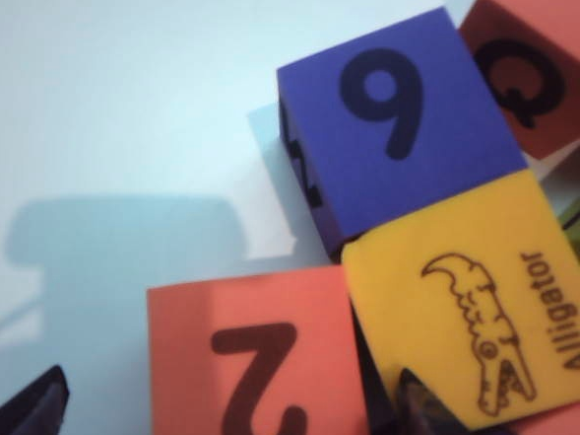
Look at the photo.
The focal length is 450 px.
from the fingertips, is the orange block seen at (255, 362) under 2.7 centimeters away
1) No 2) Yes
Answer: 2) Yes
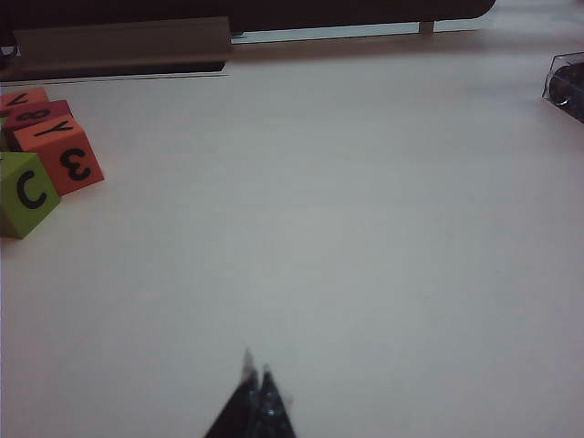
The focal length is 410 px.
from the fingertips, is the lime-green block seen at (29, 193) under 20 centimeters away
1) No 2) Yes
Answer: 1) No
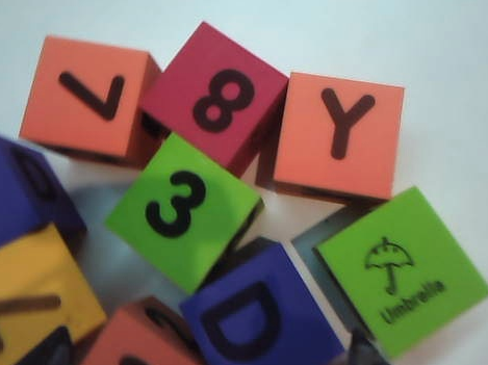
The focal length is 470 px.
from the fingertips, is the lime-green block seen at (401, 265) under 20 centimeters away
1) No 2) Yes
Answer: 2) Yes
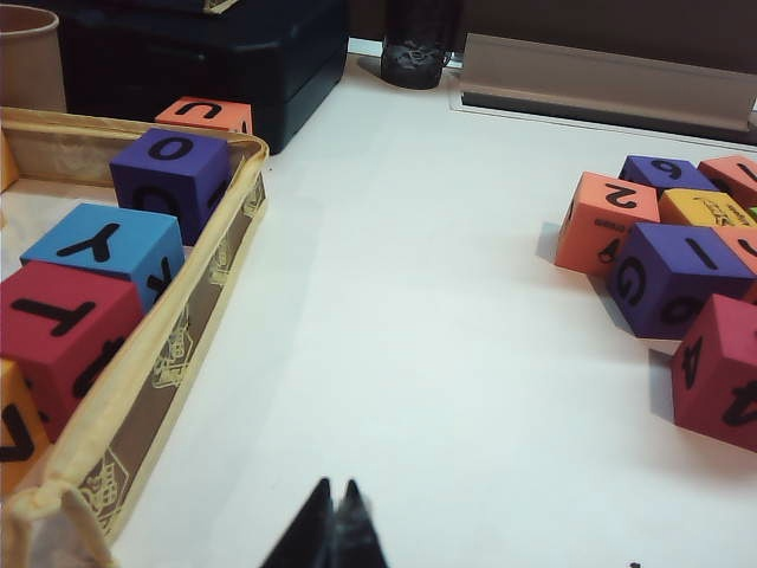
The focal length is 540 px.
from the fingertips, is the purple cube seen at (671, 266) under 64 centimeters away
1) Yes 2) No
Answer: 1) Yes
